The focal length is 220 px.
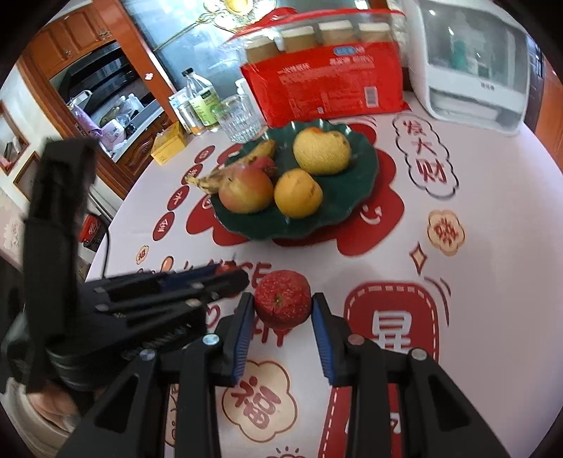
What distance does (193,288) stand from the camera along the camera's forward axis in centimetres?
12.1

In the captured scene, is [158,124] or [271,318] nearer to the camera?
[271,318]

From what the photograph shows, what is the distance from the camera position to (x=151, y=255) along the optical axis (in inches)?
12.77

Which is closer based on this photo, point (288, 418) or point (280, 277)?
point (280, 277)

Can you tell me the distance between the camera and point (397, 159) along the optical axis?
259mm

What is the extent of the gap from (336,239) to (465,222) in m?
0.162

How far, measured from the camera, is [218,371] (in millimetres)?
65

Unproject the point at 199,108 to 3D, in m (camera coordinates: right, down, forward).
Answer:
(-0.210, -0.341, 0.442)

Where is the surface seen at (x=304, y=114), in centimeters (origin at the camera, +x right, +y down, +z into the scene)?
(4.2, -23.9, 35.0)

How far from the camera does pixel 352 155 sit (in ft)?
0.887

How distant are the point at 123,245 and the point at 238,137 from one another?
1.142ft

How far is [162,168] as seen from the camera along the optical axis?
508mm

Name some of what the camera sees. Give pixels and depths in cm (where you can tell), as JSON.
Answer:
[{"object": "green plate", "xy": [342, 197], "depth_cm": 24.0}, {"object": "round table", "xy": [492, 254]}, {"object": "red fruit", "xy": [283, 298], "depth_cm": 10.6}]

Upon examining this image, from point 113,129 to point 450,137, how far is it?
1.675 meters

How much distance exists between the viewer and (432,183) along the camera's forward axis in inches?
8.75

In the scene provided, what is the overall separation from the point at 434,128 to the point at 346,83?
17.5 centimetres

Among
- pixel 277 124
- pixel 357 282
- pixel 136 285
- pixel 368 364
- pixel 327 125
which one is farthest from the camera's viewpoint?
pixel 277 124

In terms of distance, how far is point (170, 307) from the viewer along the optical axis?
0.310ft
